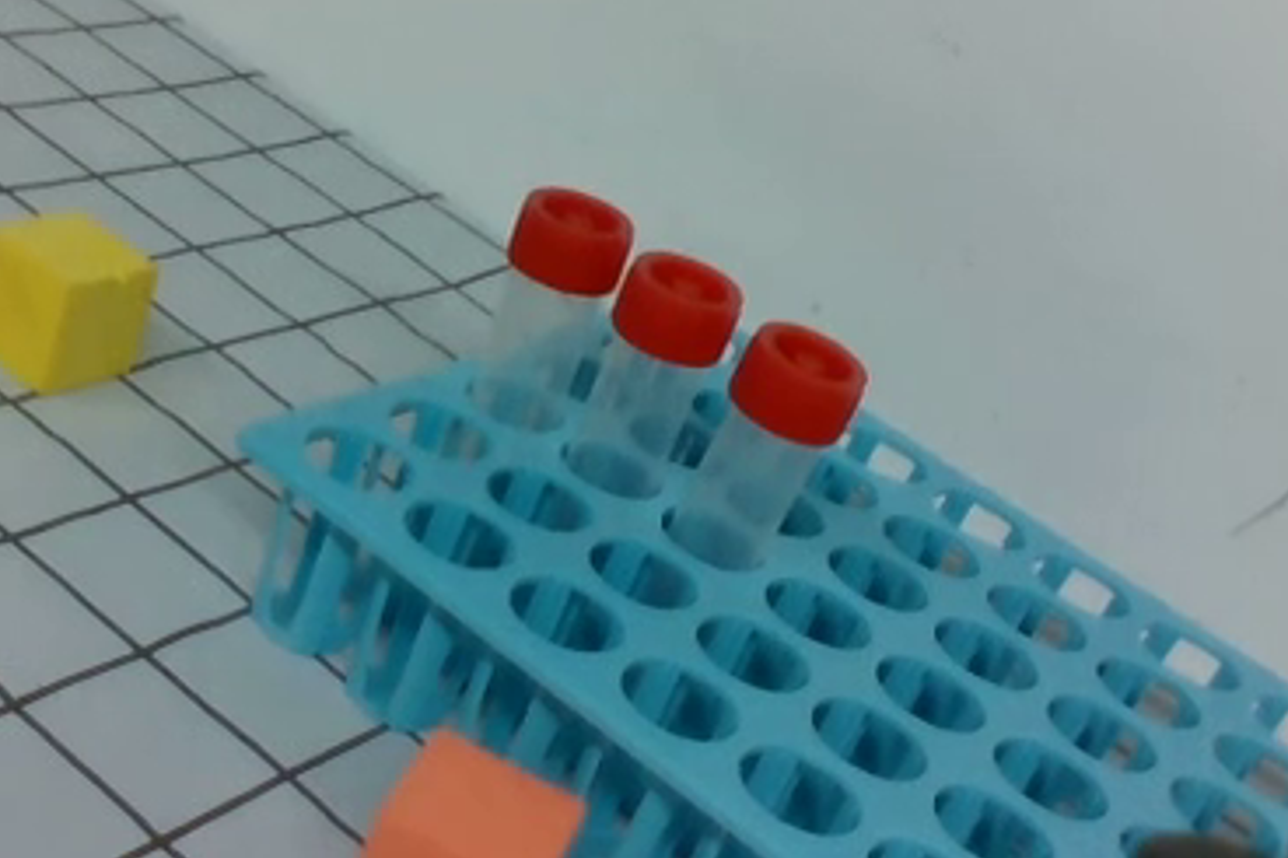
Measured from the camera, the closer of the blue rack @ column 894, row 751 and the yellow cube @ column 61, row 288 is the blue rack.
